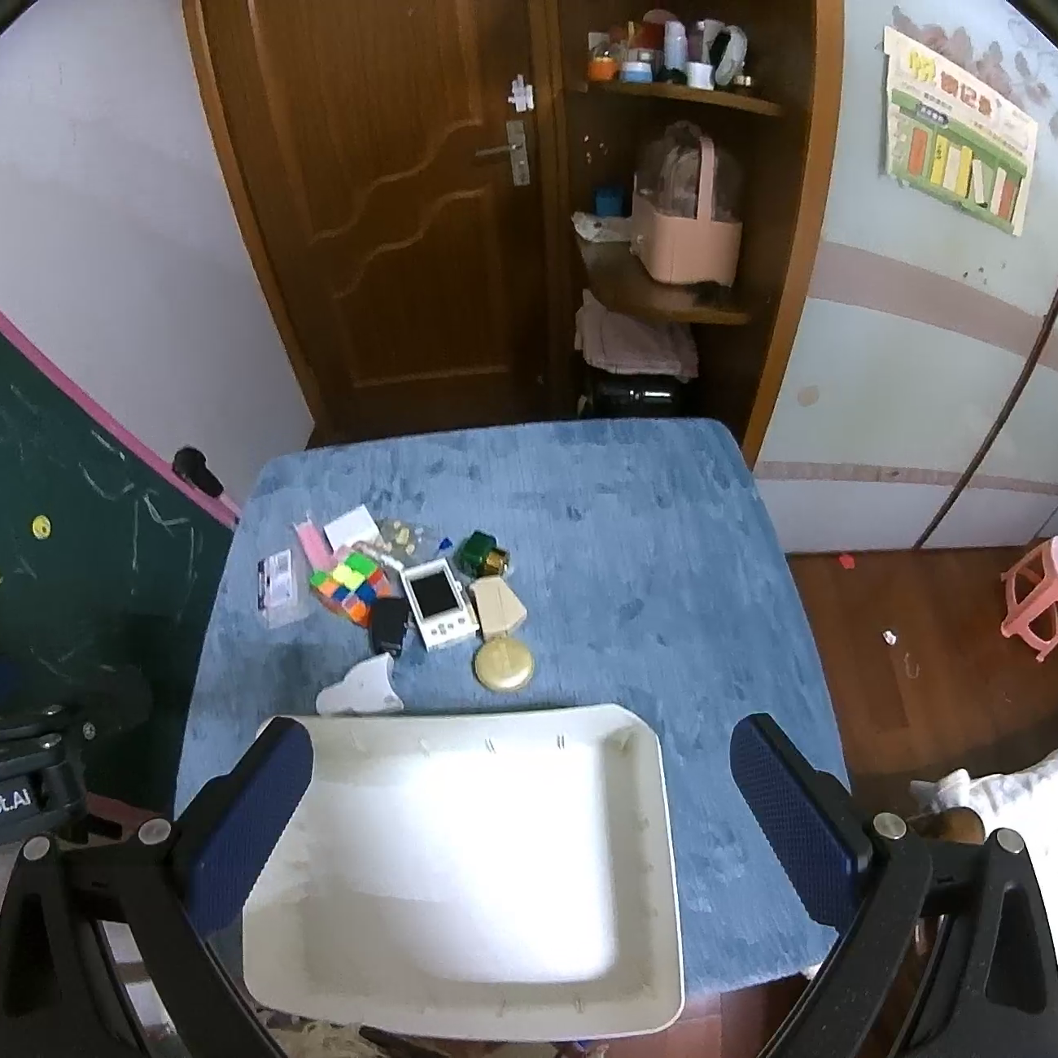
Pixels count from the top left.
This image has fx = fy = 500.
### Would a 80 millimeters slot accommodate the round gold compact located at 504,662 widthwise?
yes

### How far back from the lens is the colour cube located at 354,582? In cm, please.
Close to 45.9 centimeters.

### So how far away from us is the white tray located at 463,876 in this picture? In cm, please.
Approximately 35.3 centimeters.

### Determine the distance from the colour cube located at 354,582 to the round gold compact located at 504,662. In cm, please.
About 16.0 centimeters, straight-line.

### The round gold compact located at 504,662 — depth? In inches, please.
Roughly 17.4 inches.

